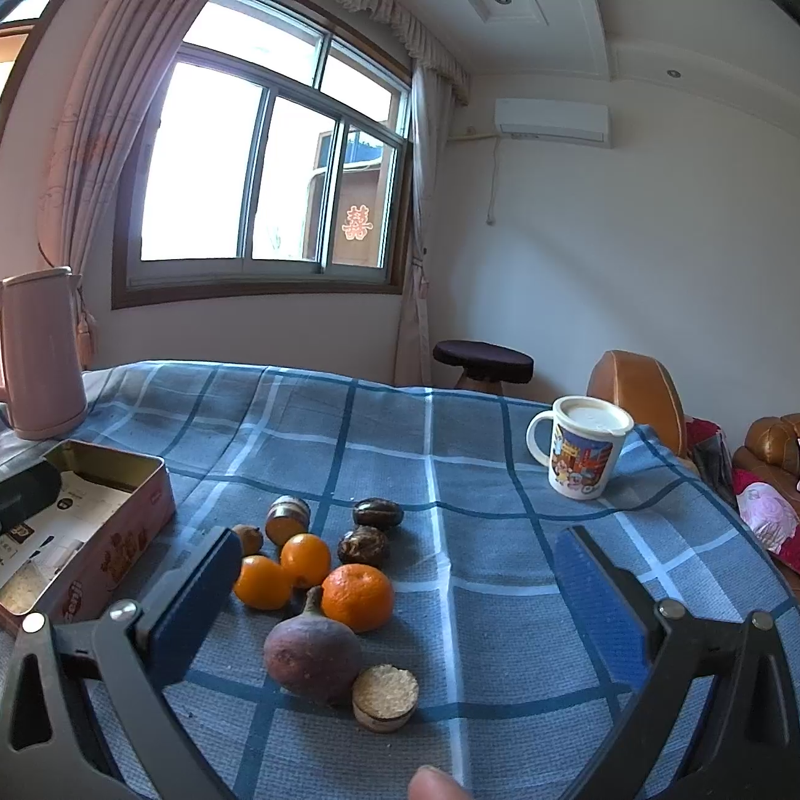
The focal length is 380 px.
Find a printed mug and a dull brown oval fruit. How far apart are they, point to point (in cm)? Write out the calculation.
Printed mug: at (590, 429), depth ≈ 35.5 cm
Dull brown oval fruit: at (364, 545), depth ≈ 26.7 cm
Difference across the image ≈ 24.0 cm
Depth difference = 35.5 − 26.7 = 8.8 cm
Straight-line distance = √(difference across the image² + depth difference²) = √(24.0² + 8.8²) = 25.6 cm
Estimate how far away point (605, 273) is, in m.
2.02
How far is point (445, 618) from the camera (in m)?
0.22
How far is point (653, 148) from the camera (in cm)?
152.6
